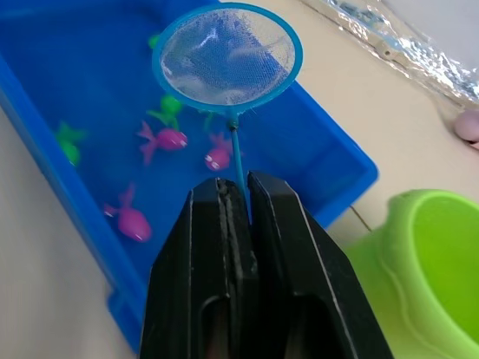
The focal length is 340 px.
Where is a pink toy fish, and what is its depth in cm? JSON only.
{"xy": [133, 224], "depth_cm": 21.6}
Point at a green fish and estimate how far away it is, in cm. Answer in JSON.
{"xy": [166, 118], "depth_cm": 27.3}
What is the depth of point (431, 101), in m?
0.480
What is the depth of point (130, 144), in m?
0.251
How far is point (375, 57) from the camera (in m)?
0.494
